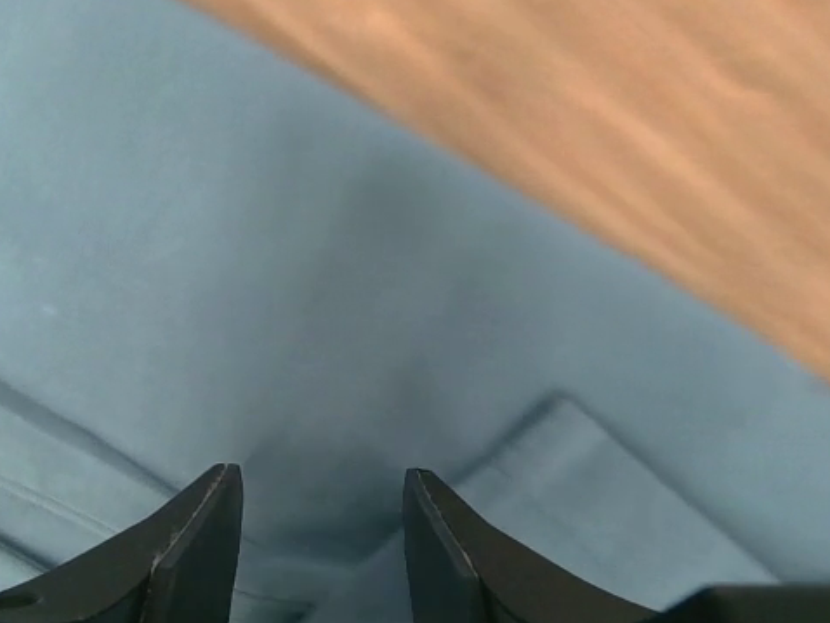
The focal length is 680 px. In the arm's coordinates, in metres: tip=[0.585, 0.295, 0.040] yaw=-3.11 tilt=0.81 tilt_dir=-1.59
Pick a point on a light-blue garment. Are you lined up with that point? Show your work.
Light-blue garment: pixel (98, 254)
Spot straight below the gripper: (315, 472)
Error right in the picture ≈ -0.049 m
Error up in the picture ≈ 0.050 m
Picture right, in the arm's axes = (cos(yaw), sin(yaw)) = (cos(-3.11), sin(-3.11)) = (-1.000, -0.032)
Picture up, in the arm's axes = (-sin(yaw), cos(yaw)) = (0.032, -1.000)
Move = error right × picture right + error up × picture up = -0.049 × (-1.000, -0.032) + 0.050 × (0.032, -1.000) = (0.051, -0.048) m
Target = tip + move = (0.585, 0.295) + (0.051, -0.048) = (0.636, 0.247) m
Length of the move = √(0.051² + (-0.048)²) = 0.070 m
Lined up (within 0.02 m)? 0.070 ≥ 0.02, so no
